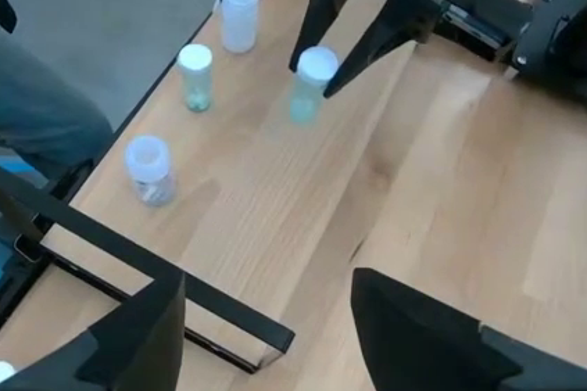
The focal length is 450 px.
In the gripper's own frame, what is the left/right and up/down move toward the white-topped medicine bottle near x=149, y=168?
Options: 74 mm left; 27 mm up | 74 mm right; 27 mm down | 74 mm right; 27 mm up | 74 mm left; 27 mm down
74 mm left; 27 mm down
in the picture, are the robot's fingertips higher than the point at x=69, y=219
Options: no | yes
no
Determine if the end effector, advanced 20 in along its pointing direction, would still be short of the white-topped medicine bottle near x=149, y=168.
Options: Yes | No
No
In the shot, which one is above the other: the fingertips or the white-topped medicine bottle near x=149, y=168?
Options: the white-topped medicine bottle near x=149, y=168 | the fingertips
the white-topped medicine bottle near x=149, y=168
